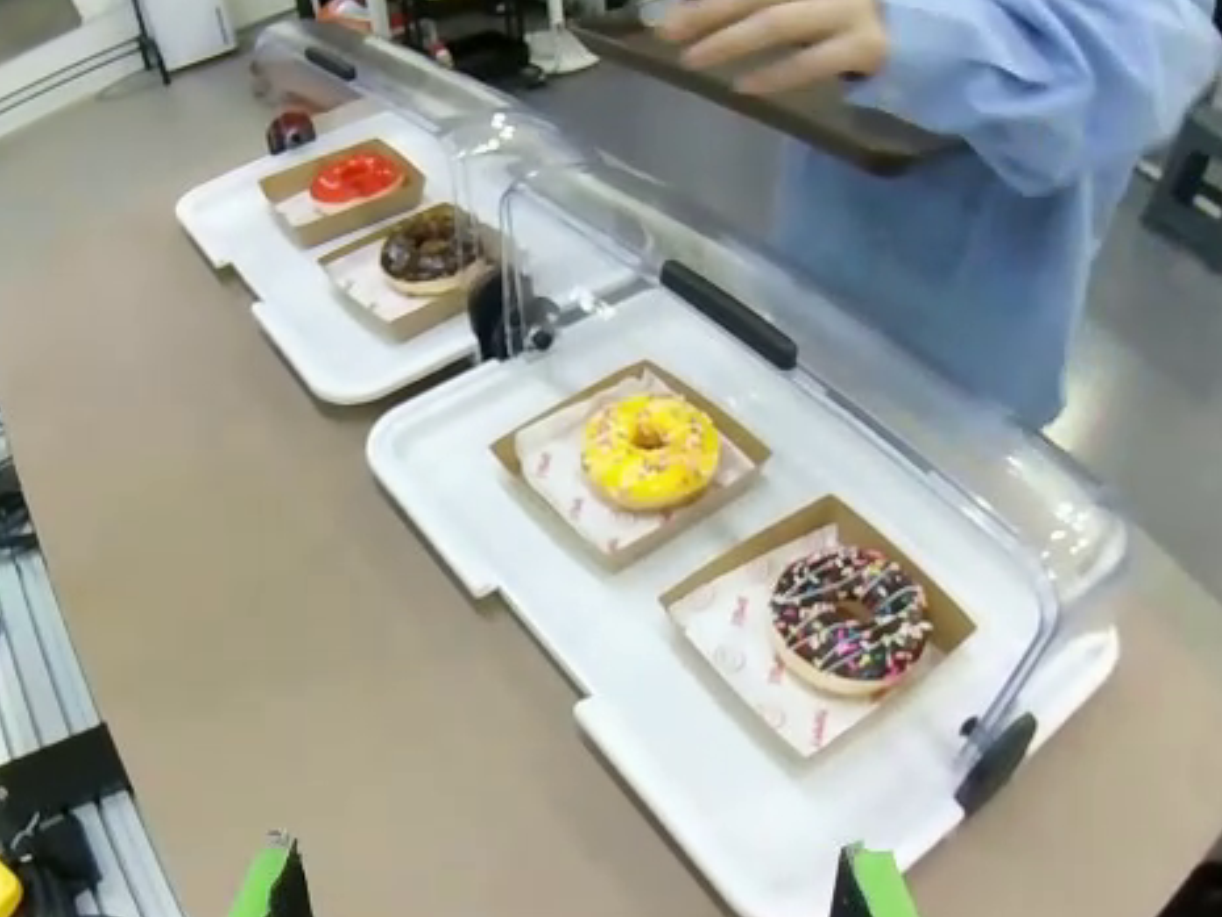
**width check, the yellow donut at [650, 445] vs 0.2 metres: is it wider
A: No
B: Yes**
A: No

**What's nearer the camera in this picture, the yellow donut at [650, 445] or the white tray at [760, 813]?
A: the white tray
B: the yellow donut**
A: the white tray

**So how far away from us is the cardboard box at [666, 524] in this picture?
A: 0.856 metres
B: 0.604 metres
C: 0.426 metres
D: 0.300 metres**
B: 0.604 metres

